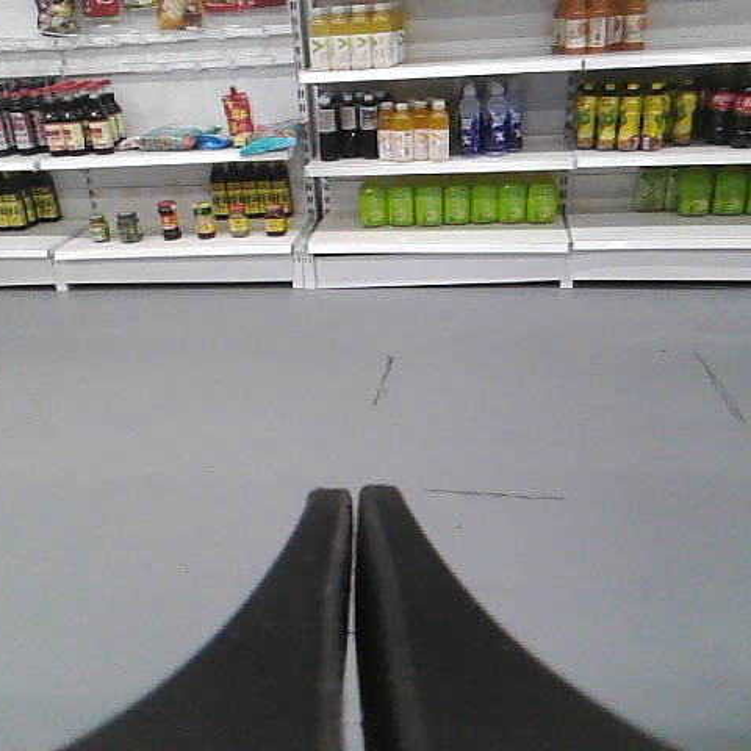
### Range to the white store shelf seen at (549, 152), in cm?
Maybe 258.8 cm.

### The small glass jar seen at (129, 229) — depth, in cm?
The depth is 282.8 cm.

